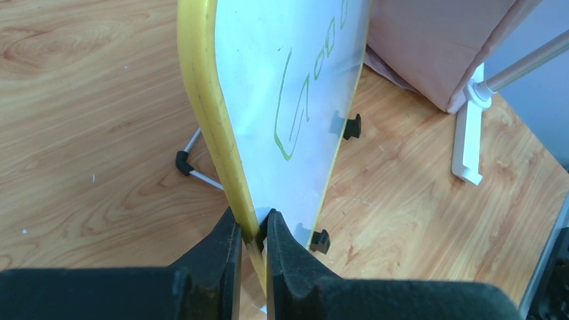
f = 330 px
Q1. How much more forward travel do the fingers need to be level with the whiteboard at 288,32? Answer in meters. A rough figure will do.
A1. ~0.03 m

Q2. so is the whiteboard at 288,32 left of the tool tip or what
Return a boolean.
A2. False

